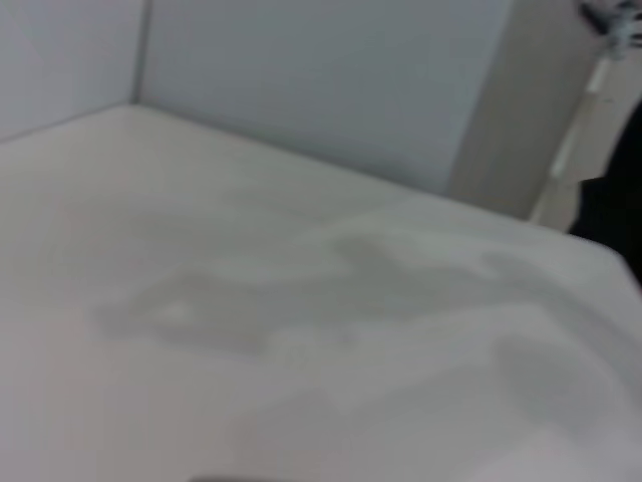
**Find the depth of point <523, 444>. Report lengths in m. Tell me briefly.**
0.334 m, roughly.

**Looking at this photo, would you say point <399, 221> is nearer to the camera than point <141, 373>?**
no

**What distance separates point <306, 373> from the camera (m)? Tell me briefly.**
0.343 m.

